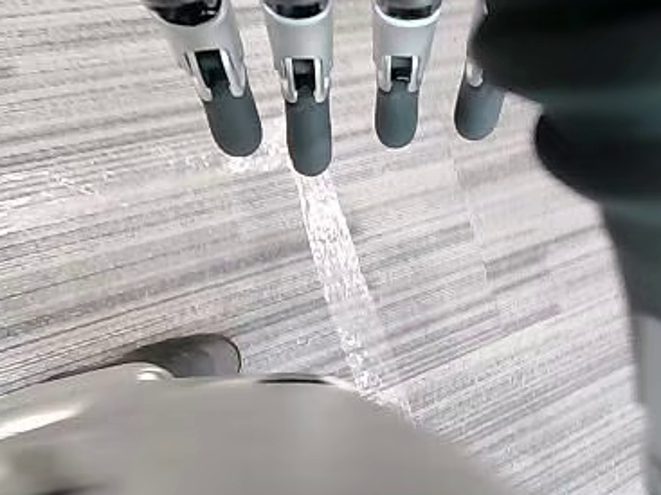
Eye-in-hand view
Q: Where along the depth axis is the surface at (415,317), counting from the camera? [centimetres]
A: 62.0 cm
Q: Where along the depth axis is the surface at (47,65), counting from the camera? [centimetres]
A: 50.7 cm
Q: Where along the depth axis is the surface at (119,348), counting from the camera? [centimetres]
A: 51.6 cm
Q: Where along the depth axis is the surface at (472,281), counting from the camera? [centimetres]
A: 64.9 cm
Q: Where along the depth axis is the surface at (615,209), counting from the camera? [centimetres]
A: 6.2 cm
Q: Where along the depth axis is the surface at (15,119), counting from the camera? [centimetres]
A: 49.7 cm
